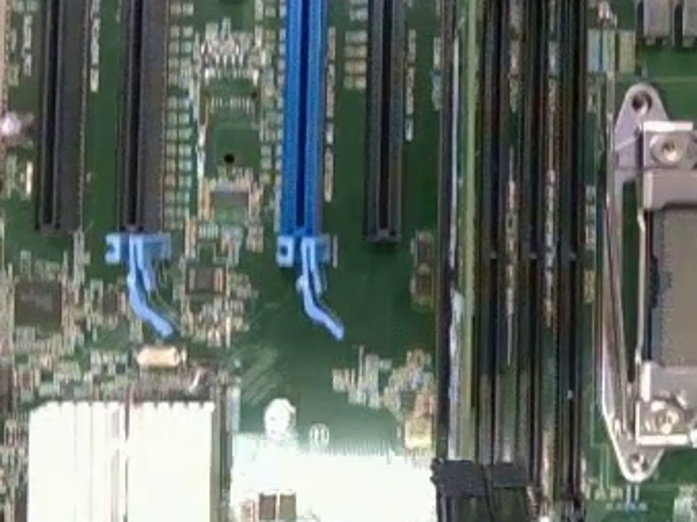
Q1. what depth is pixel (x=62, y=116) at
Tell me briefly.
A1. It's 21.0 centimetres away.

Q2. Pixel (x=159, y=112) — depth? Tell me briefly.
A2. 21.1 centimetres from the camera.

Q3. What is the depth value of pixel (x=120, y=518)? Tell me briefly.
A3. It's roughly 21.1 centimetres from the lens.

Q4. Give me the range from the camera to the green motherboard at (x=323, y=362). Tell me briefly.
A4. Looks like 21.3 centimetres.

